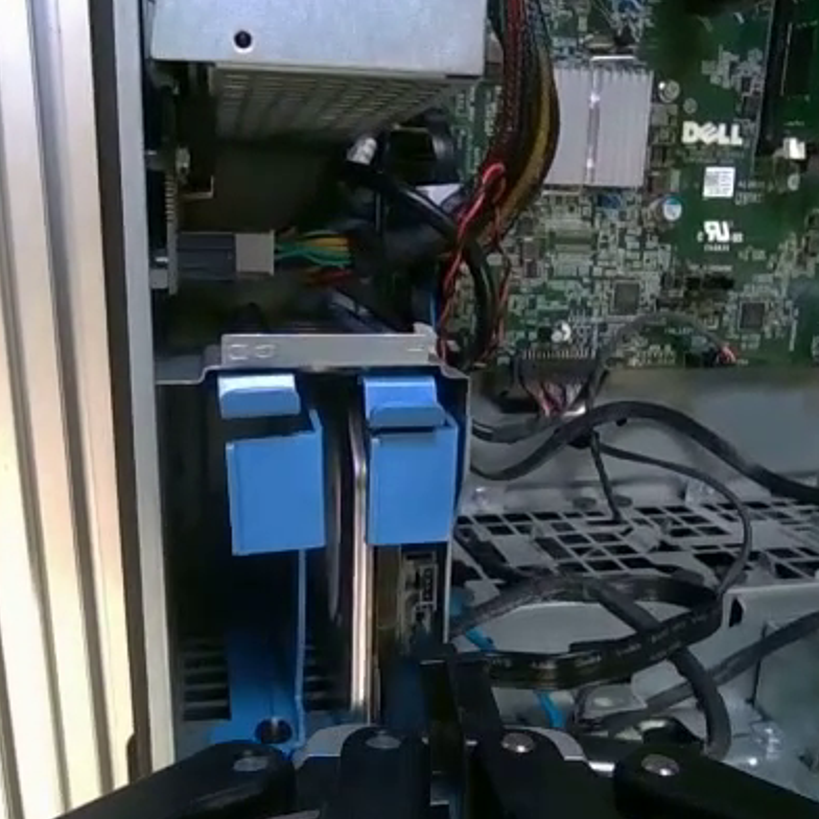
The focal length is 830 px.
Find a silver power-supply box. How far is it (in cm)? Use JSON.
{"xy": [331, 30], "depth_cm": 14.9}
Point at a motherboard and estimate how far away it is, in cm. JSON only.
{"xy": [780, 218], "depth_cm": 33.5}
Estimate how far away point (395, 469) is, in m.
0.181
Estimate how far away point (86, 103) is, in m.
0.295
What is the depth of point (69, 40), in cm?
28.8
